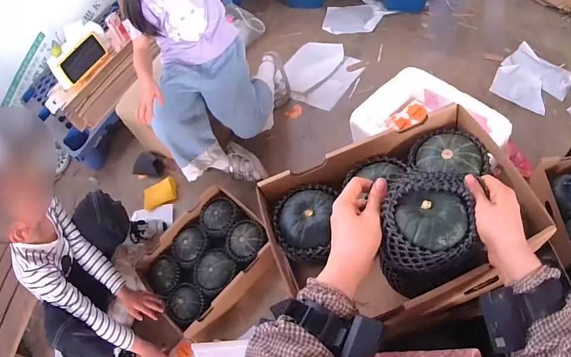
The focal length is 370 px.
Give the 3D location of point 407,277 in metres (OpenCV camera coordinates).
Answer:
(0.144, 0.125, 0.420)

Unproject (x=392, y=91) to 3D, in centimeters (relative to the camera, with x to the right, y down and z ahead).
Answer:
(30.2, -24.7, 98.7)

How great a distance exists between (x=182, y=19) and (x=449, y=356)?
95.0cm

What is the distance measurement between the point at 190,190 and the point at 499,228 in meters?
0.934

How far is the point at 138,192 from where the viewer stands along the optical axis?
4.029 feet

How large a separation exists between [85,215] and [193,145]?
35.4 centimetres

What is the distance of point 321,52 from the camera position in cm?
126.3

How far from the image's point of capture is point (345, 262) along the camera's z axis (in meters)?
0.362

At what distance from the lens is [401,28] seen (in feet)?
4.352

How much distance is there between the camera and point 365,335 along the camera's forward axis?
0.327 meters

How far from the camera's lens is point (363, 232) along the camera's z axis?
1.254 feet

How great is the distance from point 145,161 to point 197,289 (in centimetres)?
51.4

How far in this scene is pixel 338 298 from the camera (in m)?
0.348

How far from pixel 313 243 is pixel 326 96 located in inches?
30.47

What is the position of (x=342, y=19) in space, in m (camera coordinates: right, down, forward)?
(0.217, -0.666, 1.418)

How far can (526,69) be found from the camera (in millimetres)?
1028

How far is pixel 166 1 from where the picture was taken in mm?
857
